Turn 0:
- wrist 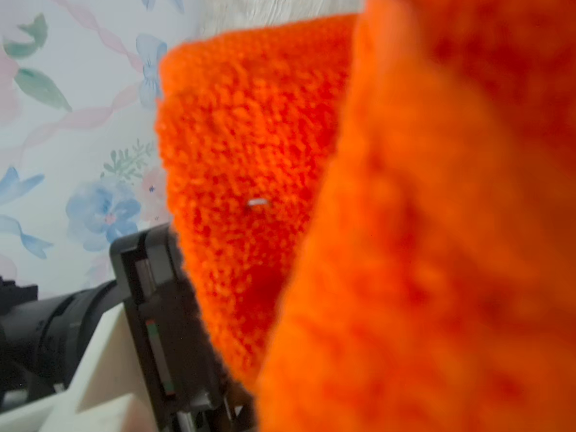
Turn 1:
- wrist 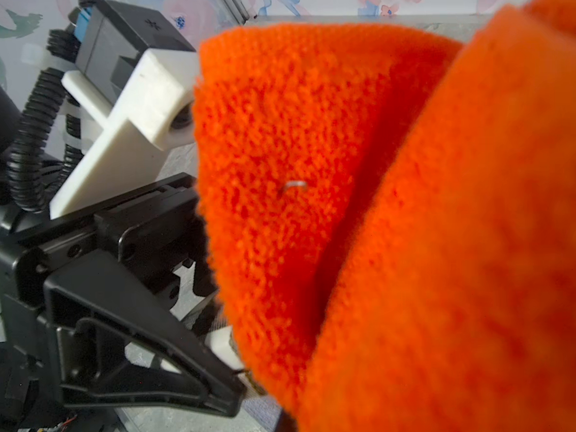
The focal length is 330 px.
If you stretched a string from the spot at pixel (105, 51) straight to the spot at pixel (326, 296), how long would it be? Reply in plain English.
My estimate is 123mm.
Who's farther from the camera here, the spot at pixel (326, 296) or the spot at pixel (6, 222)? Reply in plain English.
The spot at pixel (6, 222), I'd say.
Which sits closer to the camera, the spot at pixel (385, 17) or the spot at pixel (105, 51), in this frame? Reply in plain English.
The spot at pixel (105, 51).
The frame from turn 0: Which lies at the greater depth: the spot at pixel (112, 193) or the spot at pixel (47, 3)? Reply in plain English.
I'd go with the spot at pixel (112, 193).
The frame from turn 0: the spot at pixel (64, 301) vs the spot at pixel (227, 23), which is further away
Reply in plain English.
The spot at pixel (227, 23) is farther.
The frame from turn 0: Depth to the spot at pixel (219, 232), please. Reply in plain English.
Approximately 80mm.
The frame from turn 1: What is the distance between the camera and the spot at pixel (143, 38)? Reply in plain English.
About 126mm from the camera.
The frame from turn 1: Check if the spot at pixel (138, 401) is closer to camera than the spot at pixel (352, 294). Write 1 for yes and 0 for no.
0
